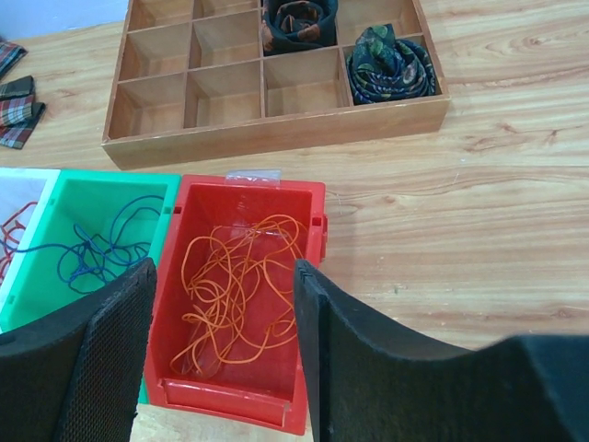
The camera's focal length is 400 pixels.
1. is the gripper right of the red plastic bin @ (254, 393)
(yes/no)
No
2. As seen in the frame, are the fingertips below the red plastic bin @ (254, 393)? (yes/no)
No
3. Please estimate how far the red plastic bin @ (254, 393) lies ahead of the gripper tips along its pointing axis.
6 millimeters
